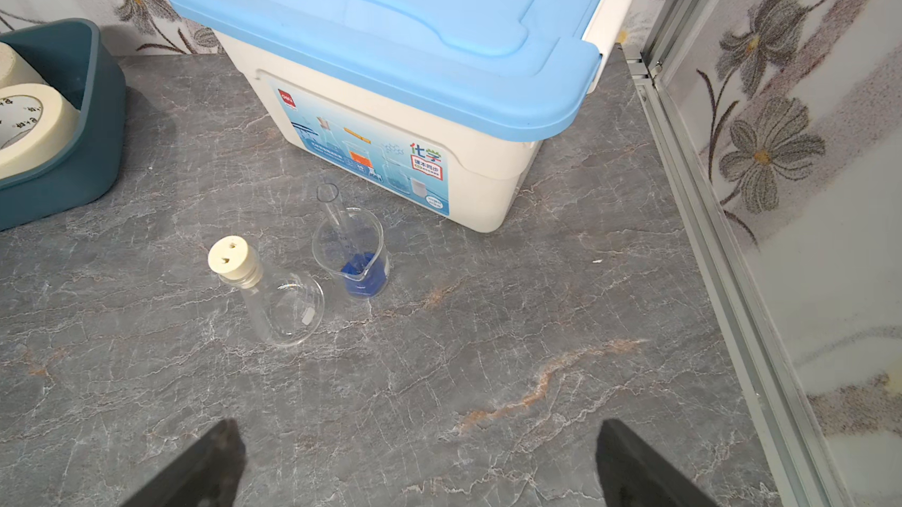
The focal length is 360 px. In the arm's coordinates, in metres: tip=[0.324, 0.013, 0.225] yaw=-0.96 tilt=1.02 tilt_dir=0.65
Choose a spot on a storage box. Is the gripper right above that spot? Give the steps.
Storage box: at (420, 46)
Spot straight below the gripper: (436, 462)
Offset right in the image ~ -0.002 m
Offset up in the image ~ 0.208 m
Image right, in the arm's axes = (cos(yaw), sin(yaw)) = (cos(-0.96), sin(-0.96)) = (0.574, -0.819)
Image up, in the arm's axes = (-sin(yaw), cos(yaw)) = (0.819, 0.574)
Move = offset right * image right + offset up * image up = -0.002 * (0.574, -0.819) + 0.208 * (0.819, 0.574) = (0.169, 0.121) m
New position = tip + move = (0.324, 0.013) + (0.169, 0.121) = (0.493, 0.134) m
Distance to move = sqrt(0.169**2 + 0.121**2) = 0.208 m
Lined up (within 0.02 m)? 0.208 >= 0.02, so no
